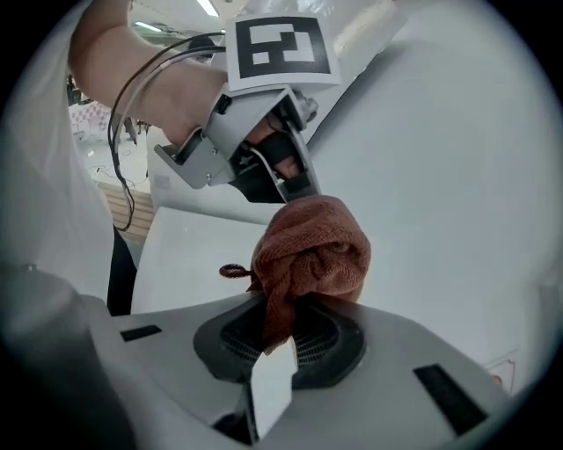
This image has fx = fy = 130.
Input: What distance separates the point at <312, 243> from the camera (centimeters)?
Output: About 8.1 centimeters.
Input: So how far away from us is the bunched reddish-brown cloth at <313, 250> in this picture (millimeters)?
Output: About 91 millimeters.
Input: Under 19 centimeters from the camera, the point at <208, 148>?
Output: Yep.
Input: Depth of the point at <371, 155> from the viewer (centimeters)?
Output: About 26.0 centimeters.
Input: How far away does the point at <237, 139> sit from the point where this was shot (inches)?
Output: About 2.8 inches.
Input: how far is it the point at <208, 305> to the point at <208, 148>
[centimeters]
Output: About 11.1 centimeters.
